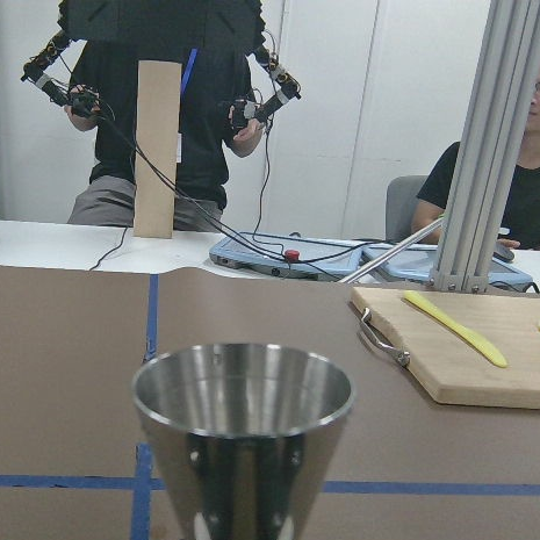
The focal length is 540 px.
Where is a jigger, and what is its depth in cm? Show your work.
Location: (234, 490)
Endpoints: (152, 450), (332, 450)
Size in the image = 332 − 152 = 180 px
True size ≈ 6.8 cm
Distance from the camera = focal length × true size / size in the image = 540 × 6.8 / 180 = 20.4 cm
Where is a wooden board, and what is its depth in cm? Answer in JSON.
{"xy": [455, 374], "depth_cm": 44.3}
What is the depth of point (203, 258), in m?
1.157
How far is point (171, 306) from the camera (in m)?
0.594
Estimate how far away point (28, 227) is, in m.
1.306
